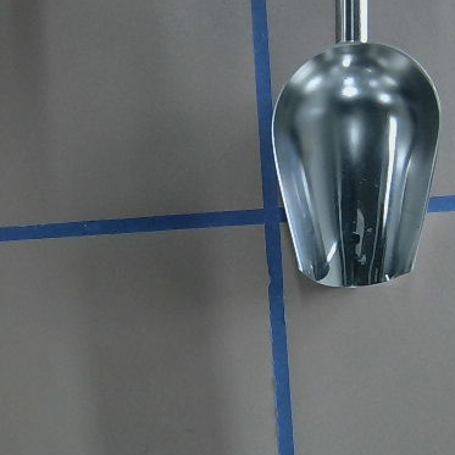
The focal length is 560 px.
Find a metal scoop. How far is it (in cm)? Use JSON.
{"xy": [356, 112], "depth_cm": 33.2}
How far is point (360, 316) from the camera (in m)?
0.366
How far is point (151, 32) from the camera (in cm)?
38.6
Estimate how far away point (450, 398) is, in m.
0.359
